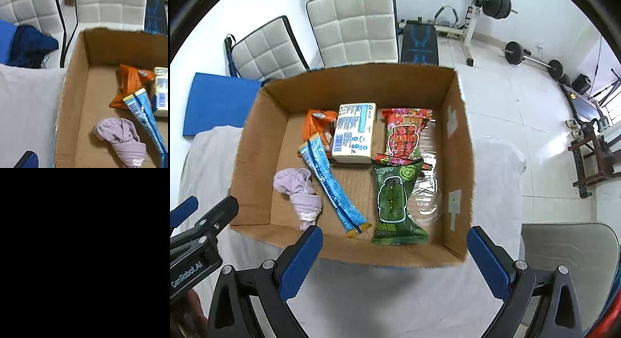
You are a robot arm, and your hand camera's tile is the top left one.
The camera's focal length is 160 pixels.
Estimate the distance between the camera and point <162, 25>. Round it. Use a full sentence.
=> The distance between the lens and point <162, 25> is 146 cm.
Estimate the distance between the camera and point <158, 14>. Round it. Use a full sentence.
=> The distance between the lens and point <158, 14> is 153 cm.
Estimate the distance between the camera and point <164, 19>. Round it. Use a full sentence.
=> The distance between the lens and point <164, 19> is 149 cm.
Estimate the distance between the camera and point <160, 21>. Round it. Use a full sentence.
=> The distance between the lens and point <160, 21> is 149 cm.
Estimate the distance between the camera and point <108, 16>. Round it. Use a full sentence.
=> The distance between the lens and point <108, 16> is 109 cm.
